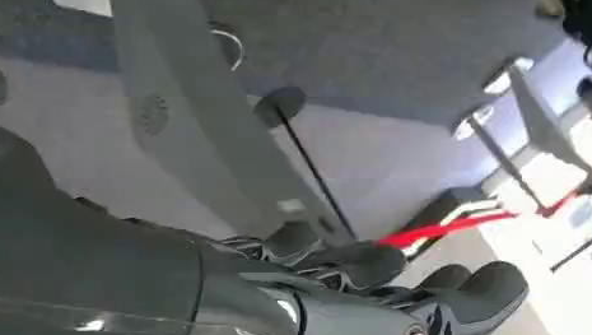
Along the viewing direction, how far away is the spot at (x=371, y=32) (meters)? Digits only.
2.30
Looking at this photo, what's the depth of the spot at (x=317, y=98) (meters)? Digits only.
2.51
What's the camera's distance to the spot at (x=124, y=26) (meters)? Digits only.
1.32
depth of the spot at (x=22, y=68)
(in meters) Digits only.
1.58
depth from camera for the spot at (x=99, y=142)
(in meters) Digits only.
1.98
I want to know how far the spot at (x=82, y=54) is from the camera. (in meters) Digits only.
1.64
